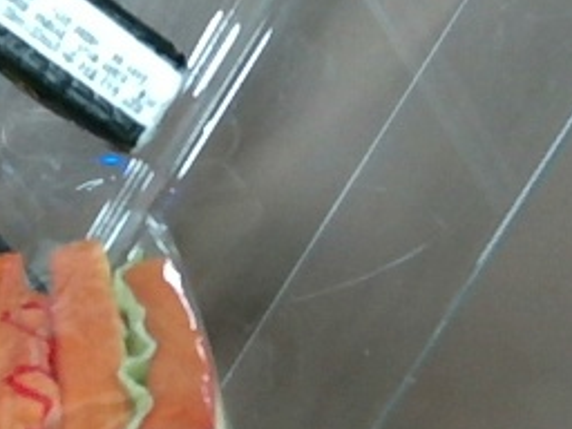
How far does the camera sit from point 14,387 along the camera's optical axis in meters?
0.150

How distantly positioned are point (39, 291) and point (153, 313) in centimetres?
3.4

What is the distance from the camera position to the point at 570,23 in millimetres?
366

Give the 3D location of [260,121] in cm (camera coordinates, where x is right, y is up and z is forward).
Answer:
(-1.1, 3.7, 34.9)

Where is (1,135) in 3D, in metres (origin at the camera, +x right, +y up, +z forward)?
(-0.112, 0.031, 0.330)

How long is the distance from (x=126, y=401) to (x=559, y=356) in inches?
10.77

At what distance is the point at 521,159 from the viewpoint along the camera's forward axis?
0.368m

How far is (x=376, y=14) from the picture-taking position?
13.90 inches

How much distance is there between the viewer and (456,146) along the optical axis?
1.189 ft

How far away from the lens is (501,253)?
0.369 metres

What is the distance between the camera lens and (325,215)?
1.167ft

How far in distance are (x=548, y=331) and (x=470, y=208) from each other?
63mm

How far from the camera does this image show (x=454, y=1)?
35.8 centimetres

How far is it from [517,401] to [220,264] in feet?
0.460

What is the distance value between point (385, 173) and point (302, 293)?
0.195 feet

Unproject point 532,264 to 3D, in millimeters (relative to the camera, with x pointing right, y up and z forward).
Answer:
(101, -22, 372)

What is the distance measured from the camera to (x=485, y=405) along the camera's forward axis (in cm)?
37.3

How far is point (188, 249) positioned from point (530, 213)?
142 millimetres
